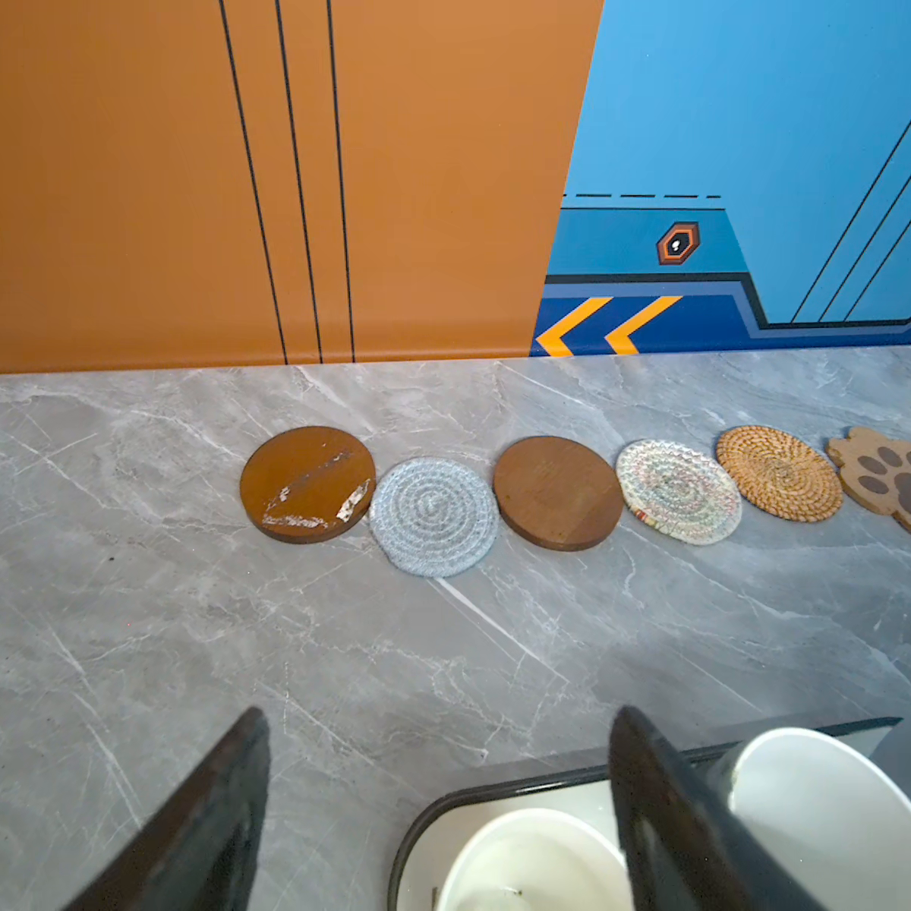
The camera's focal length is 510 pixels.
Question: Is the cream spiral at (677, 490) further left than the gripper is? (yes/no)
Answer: No

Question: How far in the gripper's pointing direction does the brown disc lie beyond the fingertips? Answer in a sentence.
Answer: The axial distance from the jaws to the brown disc is 30 centimeters.

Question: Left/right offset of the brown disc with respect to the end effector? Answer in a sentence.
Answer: The left-right offset of the brown disc with respect to the end effector is 10 centimeters to the right.

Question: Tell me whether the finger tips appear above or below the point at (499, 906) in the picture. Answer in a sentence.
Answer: The finger tips appear above the point at (499, 906) in the picture.

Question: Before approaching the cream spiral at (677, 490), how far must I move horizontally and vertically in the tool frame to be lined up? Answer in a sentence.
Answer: The gripper should go 21 centimeters to the right and 14 centimeters down.

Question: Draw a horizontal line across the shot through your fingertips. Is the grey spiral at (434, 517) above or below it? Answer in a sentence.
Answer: In the shot, the grey spiral at (434, 517) is above the fingertips.

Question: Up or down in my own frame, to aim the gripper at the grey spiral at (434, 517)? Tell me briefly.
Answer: The gripper should go down.

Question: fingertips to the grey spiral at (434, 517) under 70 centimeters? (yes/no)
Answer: Yes

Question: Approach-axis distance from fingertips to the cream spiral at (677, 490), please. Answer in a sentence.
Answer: In the gripper's forward direction, the gap from the tips to the cream spiral at (677, 490) measures 32 centimeters.

